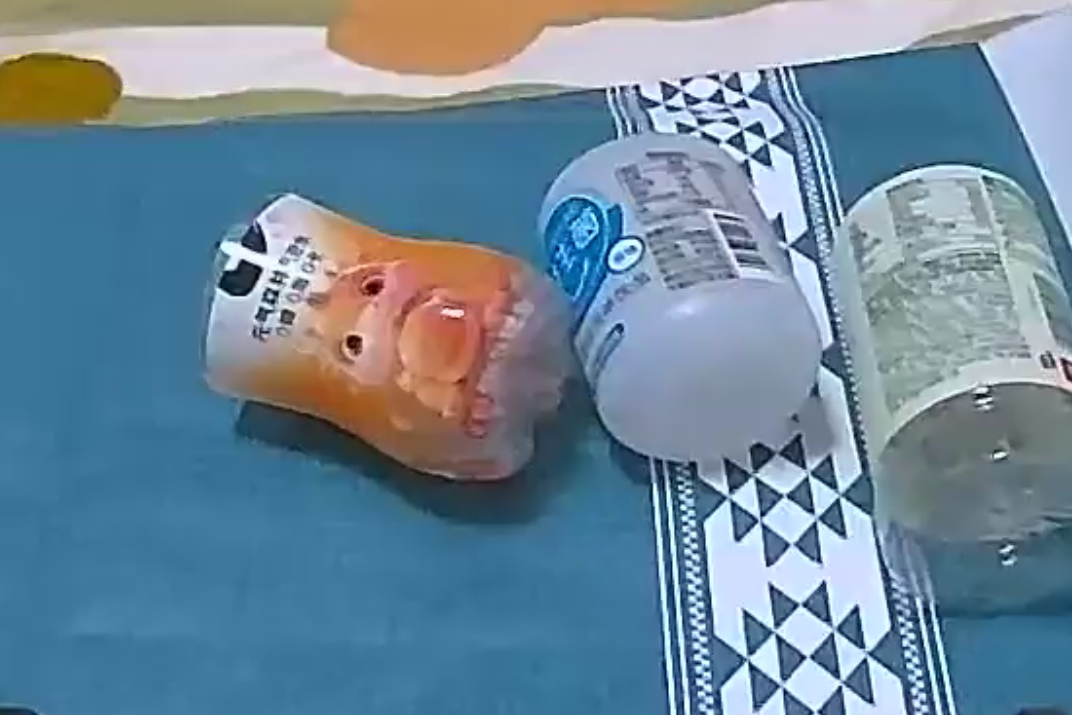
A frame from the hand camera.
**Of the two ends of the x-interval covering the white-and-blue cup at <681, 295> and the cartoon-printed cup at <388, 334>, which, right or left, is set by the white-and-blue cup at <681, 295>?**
right

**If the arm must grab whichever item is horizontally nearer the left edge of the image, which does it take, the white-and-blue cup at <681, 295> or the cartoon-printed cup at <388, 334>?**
the cartoon-printed cup

